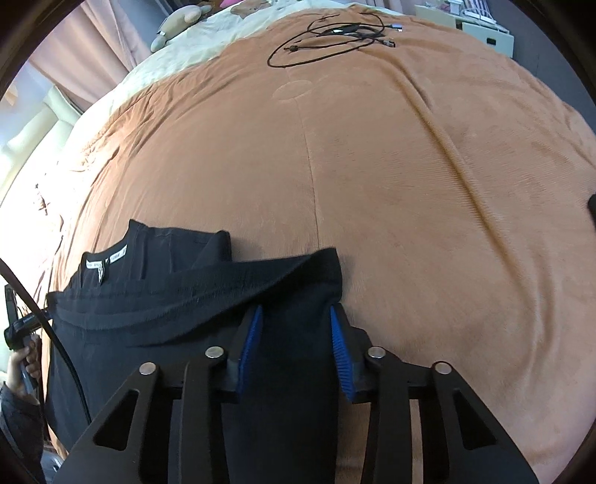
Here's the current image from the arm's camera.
The spot at pixel (392, 345) has a depth from the camera of 4.2 inches.
The blanket at (409, 167) appears at a camera distance of 5.4 inches.
The spot at pixel (392, 345) lies at a distance from the blanket at (409, 167) of about 4.4 inches.
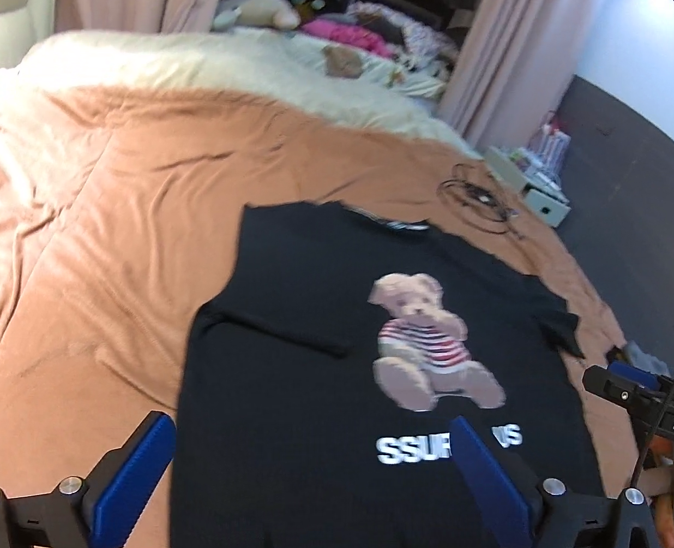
The brown quilted bed cover at (88, 221) has a depth from the camera of 15.1 inches.
The spot at pixel (131, 282) appears at a camera distance of 13.3 inches.
The brown quilted bed cover at (88, 221) lies at a distance from the spot at pixel (131, 282) of about 6.1 inches.
